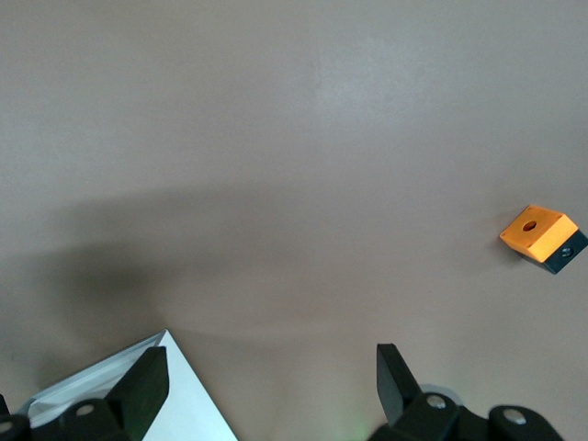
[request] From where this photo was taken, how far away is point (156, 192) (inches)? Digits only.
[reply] 21.9
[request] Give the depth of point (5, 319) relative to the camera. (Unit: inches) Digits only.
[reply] 23.6
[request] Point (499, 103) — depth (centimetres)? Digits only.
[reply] 53.9
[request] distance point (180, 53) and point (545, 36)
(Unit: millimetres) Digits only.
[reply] 533
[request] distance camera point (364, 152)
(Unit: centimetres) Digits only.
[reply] 55.2
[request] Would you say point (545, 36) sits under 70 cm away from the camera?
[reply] Yes
